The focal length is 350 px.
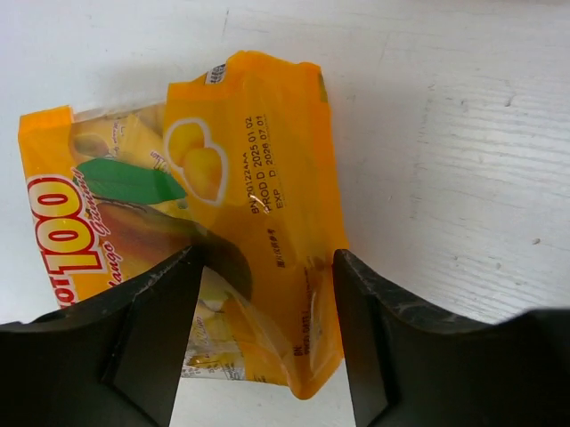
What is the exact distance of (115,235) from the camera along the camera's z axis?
0.15 meters

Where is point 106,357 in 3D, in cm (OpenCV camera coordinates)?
(-3.7, 3.0, 7.5)

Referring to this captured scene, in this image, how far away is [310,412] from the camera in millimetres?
218

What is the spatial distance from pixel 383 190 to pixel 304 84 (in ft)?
0.22

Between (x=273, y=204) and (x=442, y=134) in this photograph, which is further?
(x=442, y=134)

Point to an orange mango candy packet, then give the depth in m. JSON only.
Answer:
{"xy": [232, 205], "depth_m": 0.129}

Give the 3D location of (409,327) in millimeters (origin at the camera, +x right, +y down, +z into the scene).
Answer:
(25, 22, 68)

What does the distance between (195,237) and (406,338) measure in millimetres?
94

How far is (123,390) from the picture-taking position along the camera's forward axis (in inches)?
3.25

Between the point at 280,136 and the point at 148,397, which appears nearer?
the point at 148,397

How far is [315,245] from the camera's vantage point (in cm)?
14.2

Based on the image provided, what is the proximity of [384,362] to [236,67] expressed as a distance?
0.10 meters

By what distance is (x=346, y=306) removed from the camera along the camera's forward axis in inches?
5.17

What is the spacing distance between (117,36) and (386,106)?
0.566 feet

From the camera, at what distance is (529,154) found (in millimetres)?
150

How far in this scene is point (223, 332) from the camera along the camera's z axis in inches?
6.07

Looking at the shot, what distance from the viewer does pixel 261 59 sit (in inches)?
5.04

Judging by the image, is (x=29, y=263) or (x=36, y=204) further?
(x=29, y=263)
